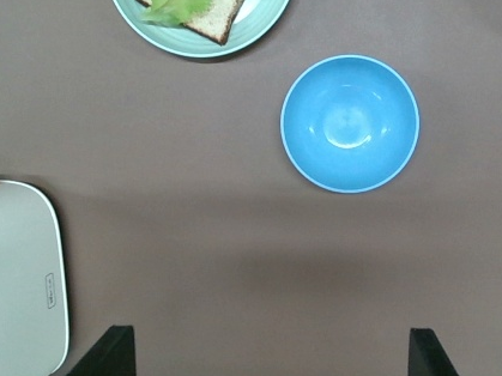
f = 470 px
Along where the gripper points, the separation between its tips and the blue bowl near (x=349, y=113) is 0.340 m.
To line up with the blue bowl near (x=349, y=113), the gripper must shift right.
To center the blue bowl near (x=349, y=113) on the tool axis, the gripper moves 0.059 m right and 0.086 m up.
